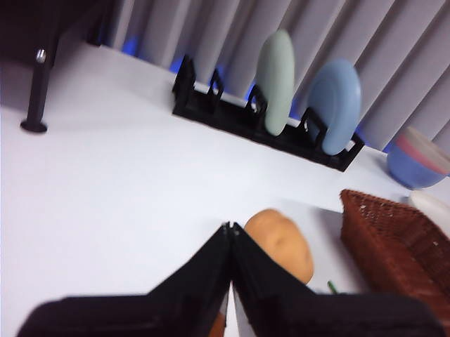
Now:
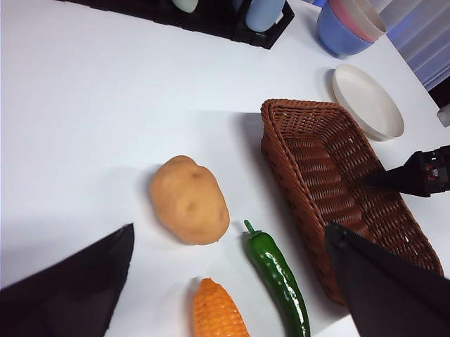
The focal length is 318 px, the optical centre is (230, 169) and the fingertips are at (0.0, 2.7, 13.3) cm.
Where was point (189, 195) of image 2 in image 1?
[277, 232]
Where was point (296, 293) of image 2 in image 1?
out of view
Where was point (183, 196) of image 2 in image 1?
[273, 232]
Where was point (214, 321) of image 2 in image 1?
out of view
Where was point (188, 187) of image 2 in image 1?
[277, 225]
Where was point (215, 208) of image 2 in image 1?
[301, 249]
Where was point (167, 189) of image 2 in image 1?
[259, 227]
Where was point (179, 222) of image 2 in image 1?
[270, 251]
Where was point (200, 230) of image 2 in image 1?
[287, 264]
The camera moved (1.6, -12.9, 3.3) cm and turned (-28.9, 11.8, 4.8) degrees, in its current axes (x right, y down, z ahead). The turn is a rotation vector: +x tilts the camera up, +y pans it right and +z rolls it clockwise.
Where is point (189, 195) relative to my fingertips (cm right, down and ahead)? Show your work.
Same point in image 1: (277, 232)
Lens distortion: small
With the camera's turn undone = (277, 232) rotated by (28.9, -11.8, -4.8) degrees = (208, 66)
Parallax in y = 66 − 195 = -129 px
Pixels from centre = 66 − 169 = -103 px
Depth = (focal length × move down − pixels from centre × move ahead) ÷ parallax = (318 × (-12.9) − (-103) × 3.3) ÷ (-129) = (-4102.2 − (-339.9)) ÷ (-129) = -3762.3 ÷ (-129) = 29.2 cm
Right of the camera = (x − centre x) × depth ÷ focal length = (189 − 230) × 29.2 ÷ 318 = -3.8 cm
Down from the camera = (y − centre y) × depth ÷ focal length = (195 − 169) × 29.2 ÷ 318 = 2.4 cm
From the fingertips = (right, down, depth) − fingertips = (-3.8, 2.4, 29.2) − (0.0, 2.7, 13.3) = (-3.8, -0.3, 15.9) cm
Is that point where the fingertips would close? no
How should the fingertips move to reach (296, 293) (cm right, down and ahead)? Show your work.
Same point in image 1: out of view, so can't triangulate
Depth by eye ≈ 32.6 cm
Right of the camera = (x − centre x) × depth ÷ focal length = (296 − 230) × 32.6 ÷ 318 = 6.8 cm
Down from the camera = (y − centre y) × depth ÷ focal length = (293 − 169) × 32.6 ÷ 318 = 12.7 cm
From the fingertips = (right, down, depth) − fingertips = (6.8, 12.7, 32.6) − (0.0, 2.7, 13.3) = (6.8, 10.0, 19.3) cm
Is that point where the fingertips would close? no
